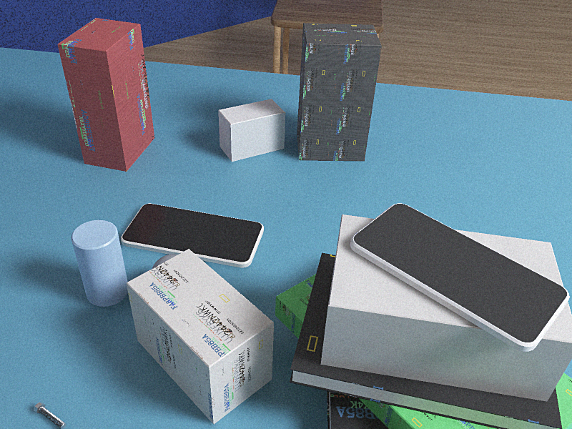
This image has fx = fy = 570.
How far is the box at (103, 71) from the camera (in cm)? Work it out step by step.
Actual span ≈ 19.0 cm
Opposite edges: (96, 18), (116, 169)
Span in pixels = √((116 - 96)² + (169 - 18)²) = 152 px
Depth = focal length × actual span / span in pixels = 570 × 19.0 / 152 = 71.2 cm
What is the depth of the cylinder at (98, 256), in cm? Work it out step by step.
Actual span ≈ 8.7 cm
Opposite edges: (91, 221), (108, 305)
Span in pixels = √((108 - 91)² + (305 - 221)²) = 86 px
Depth = focal length × actual span / span in pixels = 570 × 8.7 / 86 = 57.7 cm
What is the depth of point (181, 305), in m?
0.470
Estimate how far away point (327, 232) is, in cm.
67.1
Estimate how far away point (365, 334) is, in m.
0.407
